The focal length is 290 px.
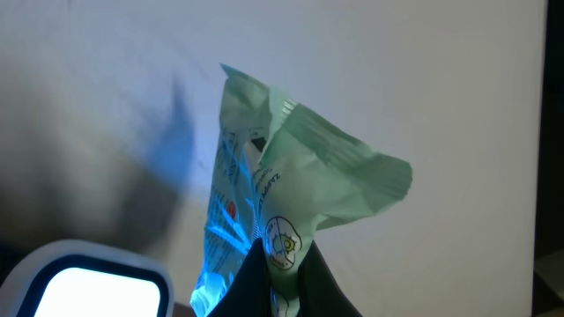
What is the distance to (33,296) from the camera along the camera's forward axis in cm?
11.7

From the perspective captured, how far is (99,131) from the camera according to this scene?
150mm

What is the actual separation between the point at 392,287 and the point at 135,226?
32.0 cm

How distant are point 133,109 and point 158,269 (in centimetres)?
9.8

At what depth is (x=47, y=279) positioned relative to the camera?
0.123 meters

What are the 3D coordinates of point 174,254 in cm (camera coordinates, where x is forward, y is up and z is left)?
(22.1, -7.6, 8.1)

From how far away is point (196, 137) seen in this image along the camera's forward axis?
172 millimetres

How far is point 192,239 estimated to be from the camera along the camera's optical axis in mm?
219

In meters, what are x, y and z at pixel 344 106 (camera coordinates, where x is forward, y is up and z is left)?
(0.211, 0.038, -0.048)

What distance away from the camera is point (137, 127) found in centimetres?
15.6

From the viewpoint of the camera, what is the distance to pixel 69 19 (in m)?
0.117

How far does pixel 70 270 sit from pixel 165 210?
6.9 centimetres

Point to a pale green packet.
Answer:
(291,167)

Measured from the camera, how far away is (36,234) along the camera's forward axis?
0.562ft

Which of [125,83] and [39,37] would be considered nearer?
[39,37]

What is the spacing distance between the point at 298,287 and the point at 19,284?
12.1 cm

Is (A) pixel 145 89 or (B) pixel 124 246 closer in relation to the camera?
(A) pixel 145 89

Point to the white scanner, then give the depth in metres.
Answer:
(84, 282), 0.136 metres

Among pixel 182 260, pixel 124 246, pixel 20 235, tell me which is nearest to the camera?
pixel 20 235
